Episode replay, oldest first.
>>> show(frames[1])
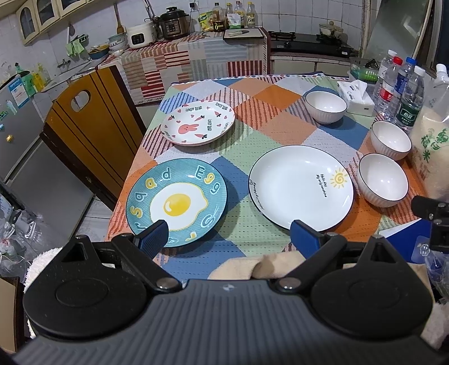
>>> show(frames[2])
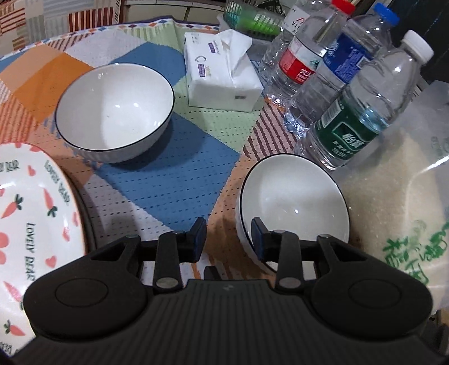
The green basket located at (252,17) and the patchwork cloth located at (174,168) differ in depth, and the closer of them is the patchwork cloth.
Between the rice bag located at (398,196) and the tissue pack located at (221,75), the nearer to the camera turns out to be the rice bag.
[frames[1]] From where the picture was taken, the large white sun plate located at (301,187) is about 38.7 cm away.
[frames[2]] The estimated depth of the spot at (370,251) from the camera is 15.1 cm.
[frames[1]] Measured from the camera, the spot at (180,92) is 72.6 cm away.
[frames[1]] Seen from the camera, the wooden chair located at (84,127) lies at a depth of 54.2 cm.
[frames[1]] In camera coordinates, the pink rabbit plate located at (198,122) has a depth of 56.3 cm.
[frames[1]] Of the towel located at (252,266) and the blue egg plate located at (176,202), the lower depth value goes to the towel.
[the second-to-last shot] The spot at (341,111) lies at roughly 45.4 cm from the camera.
